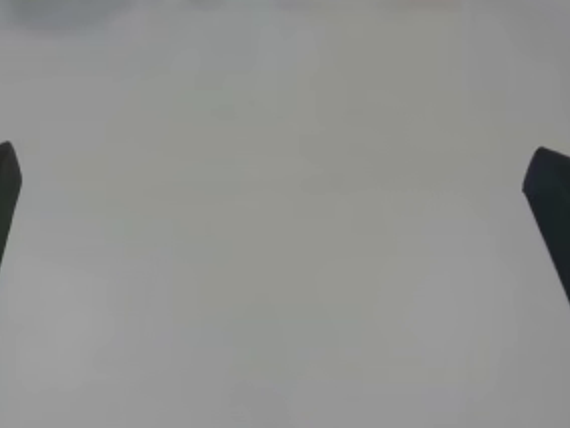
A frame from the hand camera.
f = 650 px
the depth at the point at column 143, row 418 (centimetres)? It's roughly 23.7 cm from the lens.
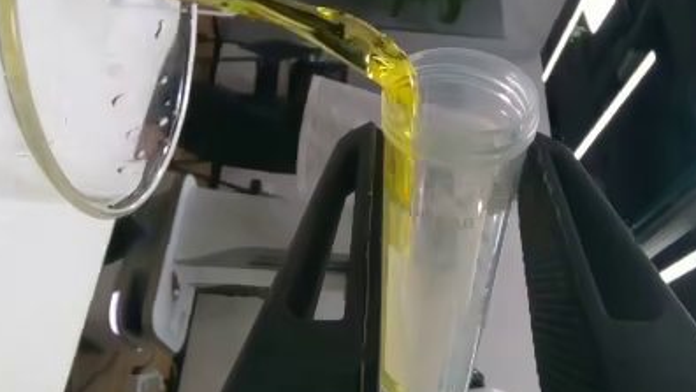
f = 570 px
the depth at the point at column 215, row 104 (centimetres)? It's roughly 174.8 cm from the lens.
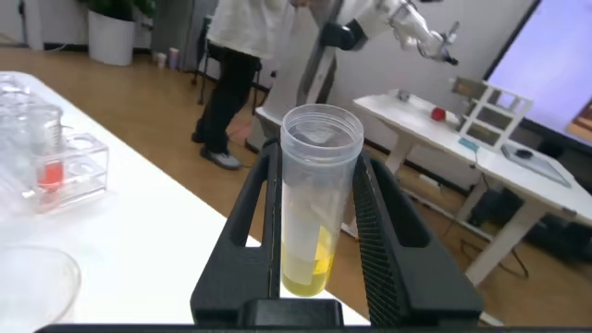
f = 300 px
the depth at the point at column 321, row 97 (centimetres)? It's roughly 291.6 cm from the lens.
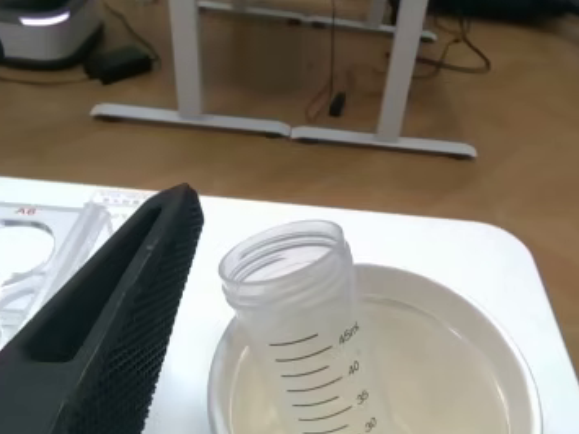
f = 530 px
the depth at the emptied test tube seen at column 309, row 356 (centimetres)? It's roughly 13.0 cm from the lens.
